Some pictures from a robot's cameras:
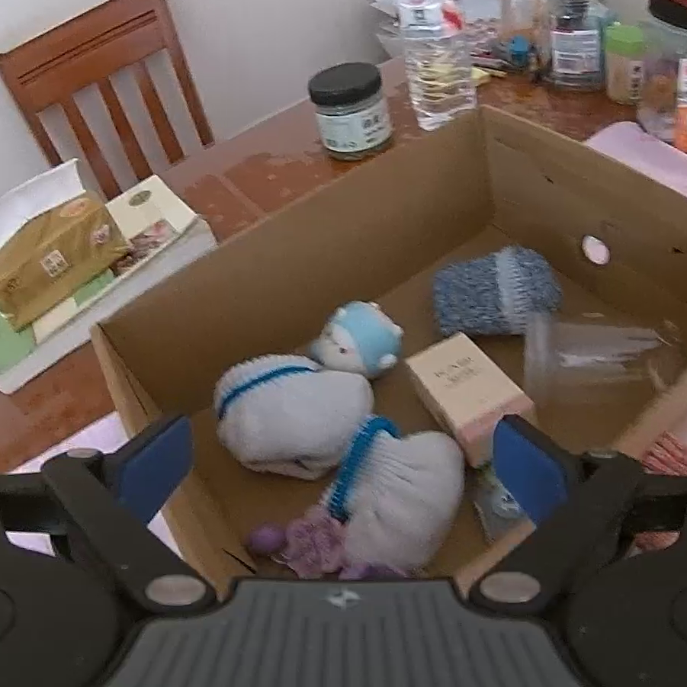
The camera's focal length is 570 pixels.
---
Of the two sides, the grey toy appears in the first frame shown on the right.
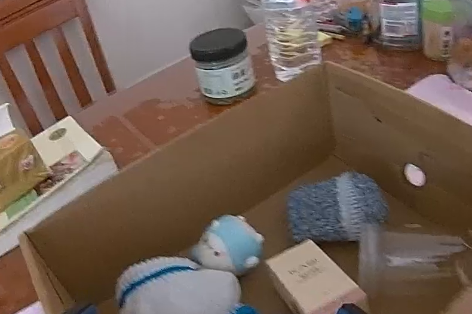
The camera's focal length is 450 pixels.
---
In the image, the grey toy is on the right.
